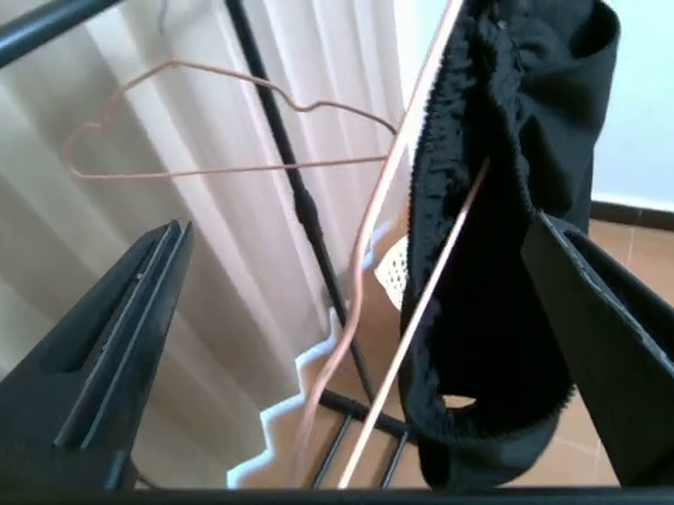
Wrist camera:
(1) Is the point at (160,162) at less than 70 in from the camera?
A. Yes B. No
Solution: A. Yes
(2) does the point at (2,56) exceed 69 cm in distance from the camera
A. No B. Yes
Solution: A. No
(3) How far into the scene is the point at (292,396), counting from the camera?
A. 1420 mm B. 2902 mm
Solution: A. 1420 mm
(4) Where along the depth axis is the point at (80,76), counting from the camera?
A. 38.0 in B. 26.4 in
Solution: B. 26.4 in
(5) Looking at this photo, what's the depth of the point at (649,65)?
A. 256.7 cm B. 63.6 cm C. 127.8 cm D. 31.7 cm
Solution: C. 127.8 cm
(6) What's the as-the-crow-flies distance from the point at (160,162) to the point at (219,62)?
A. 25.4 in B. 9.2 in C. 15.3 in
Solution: B. 9.2 in
